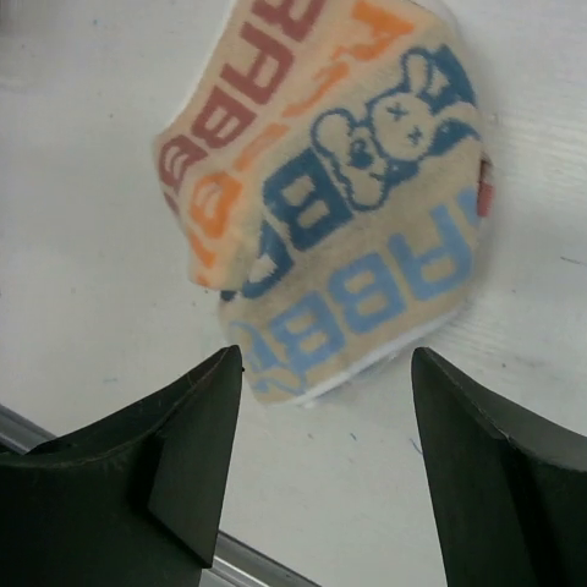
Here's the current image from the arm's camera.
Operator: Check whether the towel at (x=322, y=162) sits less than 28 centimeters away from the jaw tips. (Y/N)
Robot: Y
